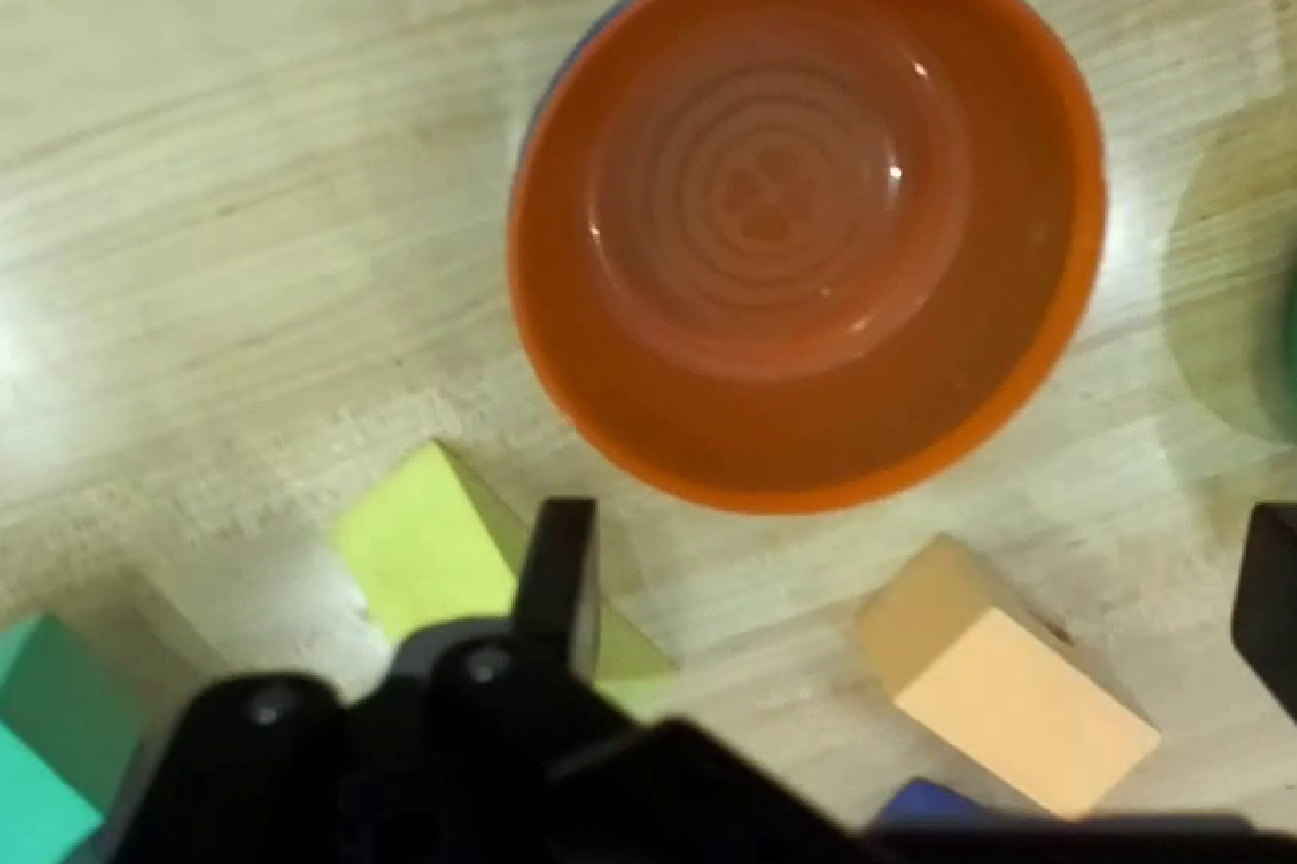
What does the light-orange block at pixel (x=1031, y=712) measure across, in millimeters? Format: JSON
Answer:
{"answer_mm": 41}
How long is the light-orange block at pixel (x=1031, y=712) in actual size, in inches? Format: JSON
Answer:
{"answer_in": 3.3}
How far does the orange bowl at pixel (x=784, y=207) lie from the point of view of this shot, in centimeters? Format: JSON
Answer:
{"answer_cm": 27.7}
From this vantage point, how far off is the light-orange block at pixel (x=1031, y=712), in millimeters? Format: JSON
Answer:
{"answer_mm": 311}
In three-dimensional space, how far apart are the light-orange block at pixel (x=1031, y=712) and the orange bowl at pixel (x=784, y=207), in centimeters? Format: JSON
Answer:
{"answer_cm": 14.8}
